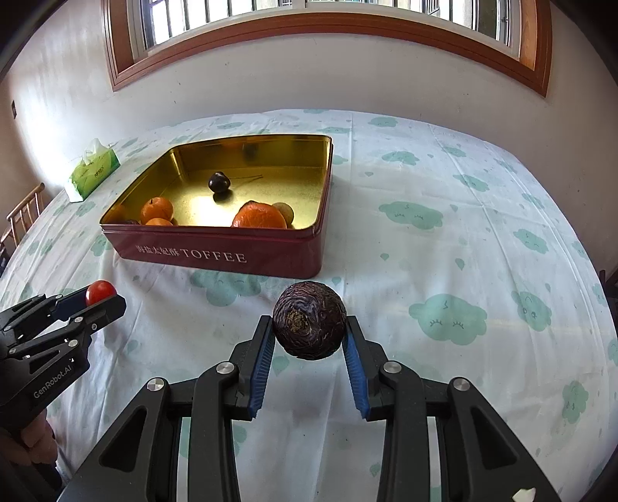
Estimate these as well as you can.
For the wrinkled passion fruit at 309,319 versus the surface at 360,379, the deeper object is the wrinkled passion fruit at 309,319.
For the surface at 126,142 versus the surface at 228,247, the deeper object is the surface at 126,142.
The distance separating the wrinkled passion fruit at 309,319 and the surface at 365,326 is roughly 0.07 meters.
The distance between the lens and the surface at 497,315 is 0.15 meters.
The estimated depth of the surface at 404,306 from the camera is 0.17 meters.
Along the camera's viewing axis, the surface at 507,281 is 0.17 meters out.
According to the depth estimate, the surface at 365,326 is 0.16 meters from the camera.
